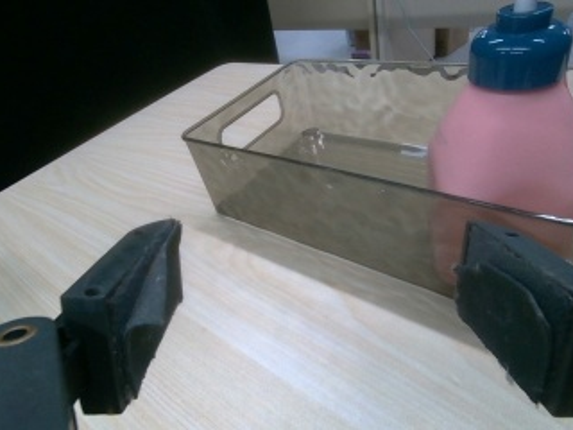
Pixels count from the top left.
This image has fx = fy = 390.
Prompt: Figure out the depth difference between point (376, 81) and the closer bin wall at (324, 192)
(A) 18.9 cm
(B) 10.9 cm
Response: B

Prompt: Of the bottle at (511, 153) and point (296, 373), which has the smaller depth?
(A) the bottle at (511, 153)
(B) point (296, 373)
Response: A

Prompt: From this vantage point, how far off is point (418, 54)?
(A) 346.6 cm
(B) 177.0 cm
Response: B

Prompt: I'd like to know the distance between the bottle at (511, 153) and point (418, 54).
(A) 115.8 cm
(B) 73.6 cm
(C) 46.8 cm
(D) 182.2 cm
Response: D

